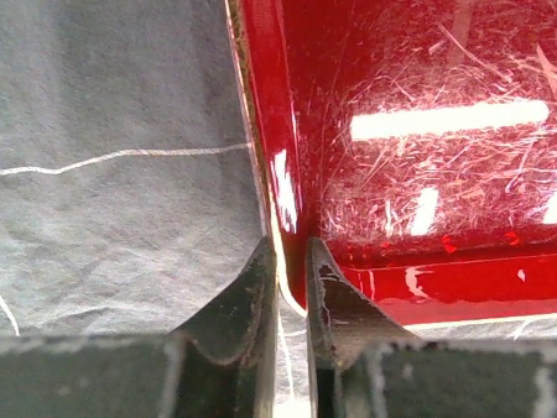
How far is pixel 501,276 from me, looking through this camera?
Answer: Pixel 501,276 sits 0.154 m from the camera.
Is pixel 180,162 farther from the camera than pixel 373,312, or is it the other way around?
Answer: Of pixel 180,162 and pixel 373,312, the more distant from the viewpoint is pixel 180,162.
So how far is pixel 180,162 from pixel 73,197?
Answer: Measured in 3D, the distance from pixel 180,162 to pixel 73,197 is 0.036 m.
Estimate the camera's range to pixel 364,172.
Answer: The distance from the camera to pixel 364,172 is 0.130 m.
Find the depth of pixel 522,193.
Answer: As far as I can tell, pixel 522,193 is 0.136 m from the camera.
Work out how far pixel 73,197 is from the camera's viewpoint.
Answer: From the lens, pixel 73,197 is about 0.142 m away.
